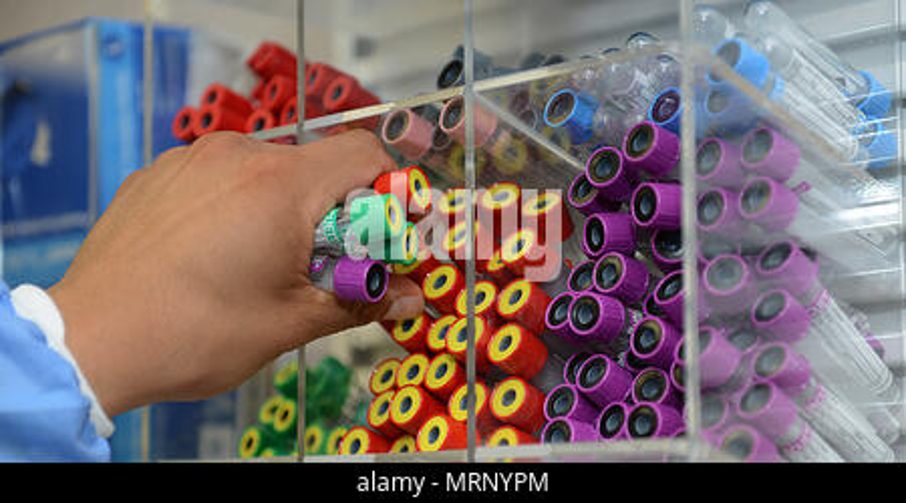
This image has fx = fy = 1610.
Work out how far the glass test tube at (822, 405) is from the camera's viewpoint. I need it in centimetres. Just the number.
53.4
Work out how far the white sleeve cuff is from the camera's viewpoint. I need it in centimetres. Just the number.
55.2
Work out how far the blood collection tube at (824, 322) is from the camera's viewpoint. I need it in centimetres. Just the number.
53.8
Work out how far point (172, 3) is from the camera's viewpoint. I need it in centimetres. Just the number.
82.2
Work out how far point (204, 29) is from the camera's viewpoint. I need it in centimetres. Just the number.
82.5
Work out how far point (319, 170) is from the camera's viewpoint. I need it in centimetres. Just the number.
60.5
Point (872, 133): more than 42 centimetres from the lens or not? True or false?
true
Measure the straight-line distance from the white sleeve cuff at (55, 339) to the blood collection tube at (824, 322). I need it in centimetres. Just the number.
26.1
